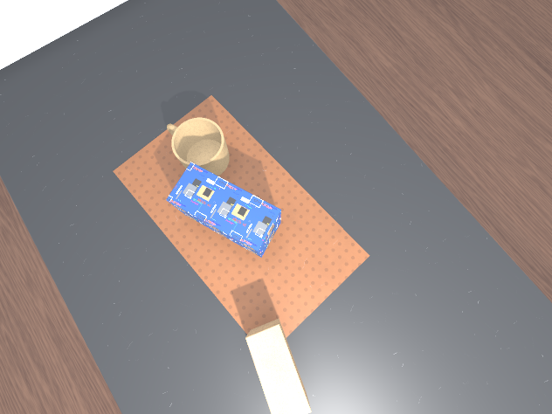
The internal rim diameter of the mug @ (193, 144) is 81 millimetres.
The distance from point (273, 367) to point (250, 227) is 195 millimetres.
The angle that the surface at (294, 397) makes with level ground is 0°.
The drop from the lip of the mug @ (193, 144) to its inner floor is 71 millimetres.
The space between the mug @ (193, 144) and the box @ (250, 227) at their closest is 5 millimetres.
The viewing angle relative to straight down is 14°.
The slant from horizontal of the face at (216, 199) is 0°.
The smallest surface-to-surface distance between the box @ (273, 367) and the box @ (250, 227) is 105 millimetres.
